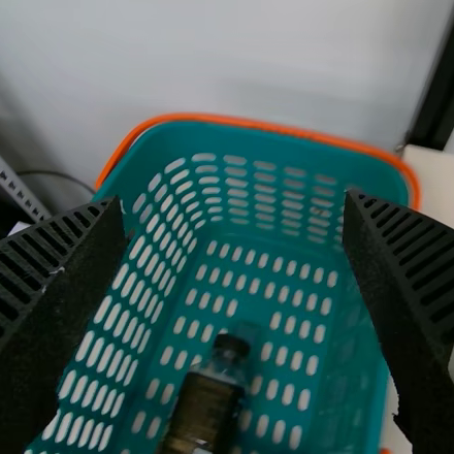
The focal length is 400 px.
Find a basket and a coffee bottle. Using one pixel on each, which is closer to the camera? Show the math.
Basket: at (240, 125), depth ≈ 43.0 cm
Coffee bottle: at (201, 411), depth ≈ 36.9 cm
Comparison: 36.9 < 43.0
Answer: coffee bottle
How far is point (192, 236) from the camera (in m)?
0.533
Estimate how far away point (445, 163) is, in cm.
44.3
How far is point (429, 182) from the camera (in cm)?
43.0
